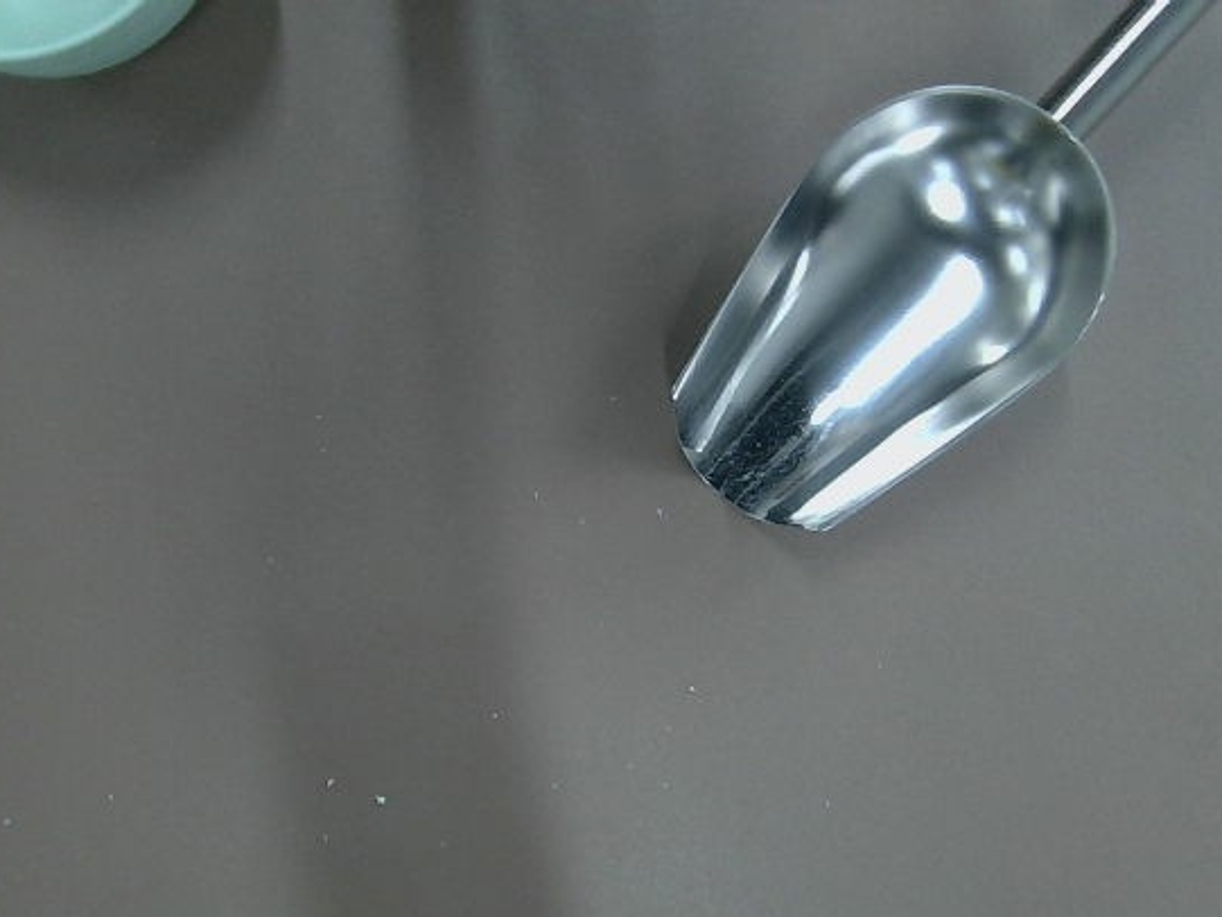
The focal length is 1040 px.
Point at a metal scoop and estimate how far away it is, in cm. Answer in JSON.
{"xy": [934, 269], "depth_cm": 33.4}
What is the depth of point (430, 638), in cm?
37.2
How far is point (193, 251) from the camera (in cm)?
37.5
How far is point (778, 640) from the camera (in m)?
0.363
